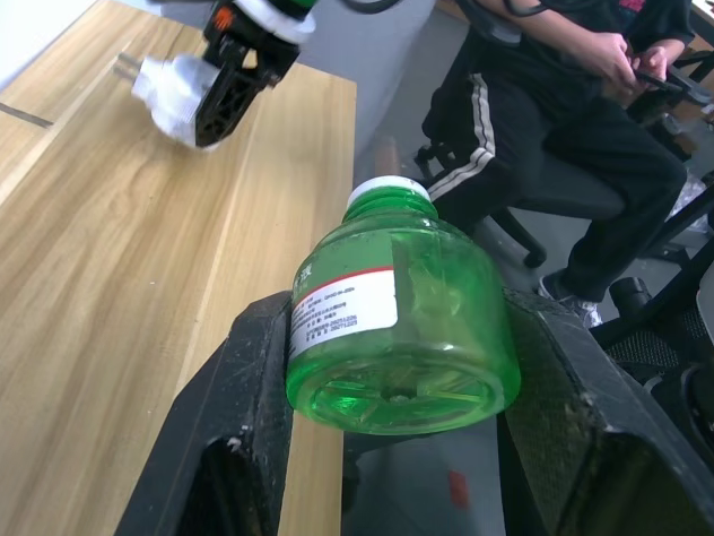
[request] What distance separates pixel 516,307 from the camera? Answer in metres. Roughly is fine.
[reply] It's roughly 0.08 m from the lens.
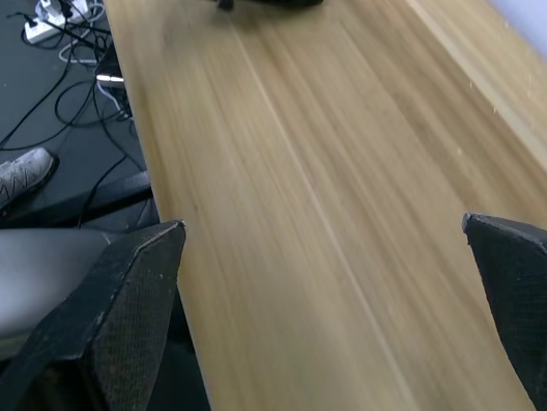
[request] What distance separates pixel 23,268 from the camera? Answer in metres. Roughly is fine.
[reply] It's roughly 0.34 m from the lens.
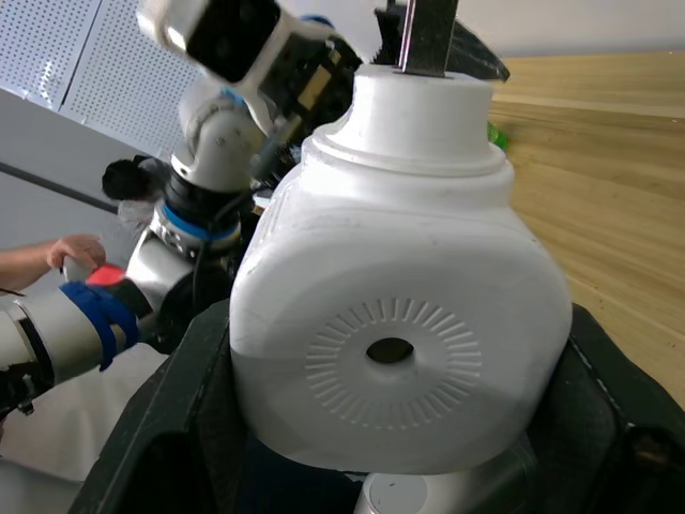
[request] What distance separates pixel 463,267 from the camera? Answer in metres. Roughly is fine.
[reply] It's roughly 0.06 m from the lens.
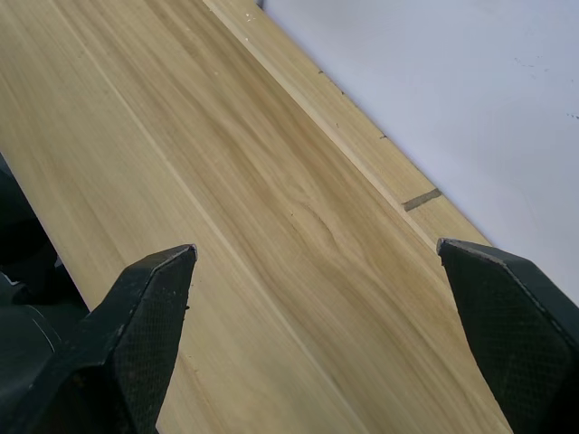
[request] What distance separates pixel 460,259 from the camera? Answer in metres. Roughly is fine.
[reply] It's roughly 0.09 m from the lens.
